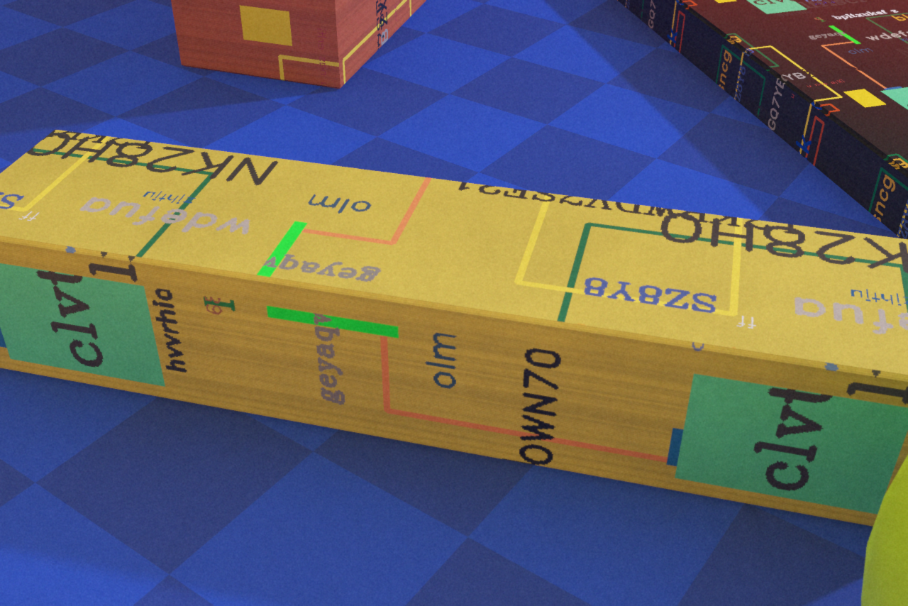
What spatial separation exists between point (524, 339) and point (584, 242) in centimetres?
2.8

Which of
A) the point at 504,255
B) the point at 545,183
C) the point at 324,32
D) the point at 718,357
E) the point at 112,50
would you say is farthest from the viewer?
the point at 112,50

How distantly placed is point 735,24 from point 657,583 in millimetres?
224

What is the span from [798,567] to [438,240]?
0.089 m

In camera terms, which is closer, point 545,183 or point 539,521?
point 539,521

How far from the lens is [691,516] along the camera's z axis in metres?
0.192

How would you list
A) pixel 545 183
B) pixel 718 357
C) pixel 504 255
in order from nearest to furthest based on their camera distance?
pixel 718 357 < pixel 504 255 < pixel 545 183

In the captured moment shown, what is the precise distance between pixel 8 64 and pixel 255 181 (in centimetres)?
18.5

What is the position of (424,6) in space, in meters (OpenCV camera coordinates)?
(-0.011, -0.115, 0.403)

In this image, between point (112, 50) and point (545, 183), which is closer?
point (545, 183)

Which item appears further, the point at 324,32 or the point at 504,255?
the point at 324,32

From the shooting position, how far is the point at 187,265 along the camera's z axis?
19.5 centimetres

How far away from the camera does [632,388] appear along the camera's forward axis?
18.4 centimetres

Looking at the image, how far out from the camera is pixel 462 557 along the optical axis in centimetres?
18.4

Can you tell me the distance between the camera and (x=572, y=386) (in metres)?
0.188

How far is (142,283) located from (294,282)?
3.2cm

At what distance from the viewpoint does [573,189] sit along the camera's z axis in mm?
289

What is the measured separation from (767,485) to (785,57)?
0.177 metres

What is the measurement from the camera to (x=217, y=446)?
8.12 inches

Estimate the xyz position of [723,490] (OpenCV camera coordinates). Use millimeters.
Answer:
(50, 35, 193)

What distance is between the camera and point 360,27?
347 mm

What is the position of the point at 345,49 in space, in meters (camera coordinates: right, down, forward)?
(-0.035, -0.083, 0.338)

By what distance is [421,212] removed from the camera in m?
0.210
